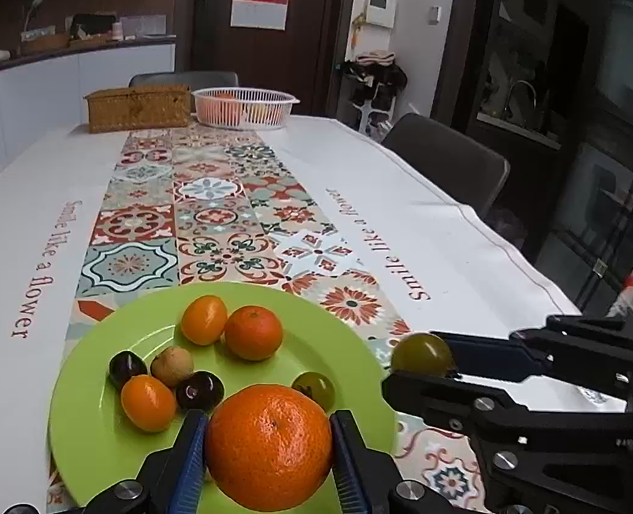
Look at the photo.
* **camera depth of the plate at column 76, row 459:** 15 cm
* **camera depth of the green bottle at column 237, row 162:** Can't see any green bottle
